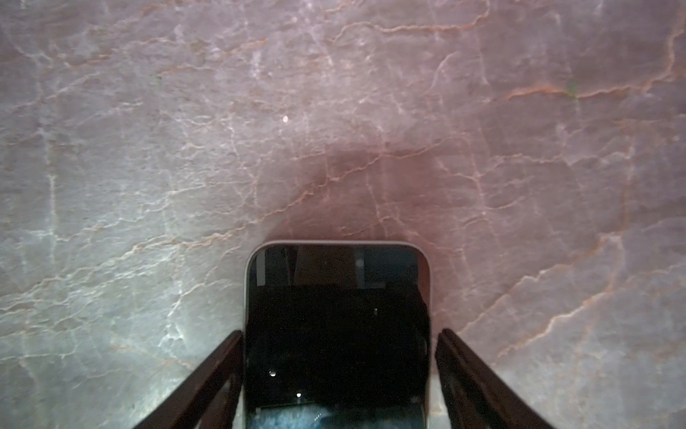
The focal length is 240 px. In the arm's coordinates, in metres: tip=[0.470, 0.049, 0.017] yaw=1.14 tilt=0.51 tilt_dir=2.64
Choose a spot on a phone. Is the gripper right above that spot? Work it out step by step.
Phone: pixel (337, 316)
Spot straight below the gripper: (336, 346)
Error right in the image ~ 0.000 m
Error up in the image ~ 0.013 m
Image right, in the arm's axes = (cos(yaw), sin(yaw)) = (cos(1.14), sin(1.14)) = (0.418, 0.909)
Image up, in the arm's axes = (-sin(yaw), cos(yaw)) = (-0.909, 0.418)
Move = error right * image right + error up * image up = 0.000 * (0.418, 0.909) + 0.013 * (-0.909, 0.418) = (-0.012, 0.005) m
New position = tip + move = (0.470, 0.049) + (-0.012, 0.005) = (0.458, 0.054) m
Distance to move = sqrt((-0.012)**2 + 0.005**2) = 0.013 m
Lined up (within 0.02 m)? 0.013 < 0.02, so yes
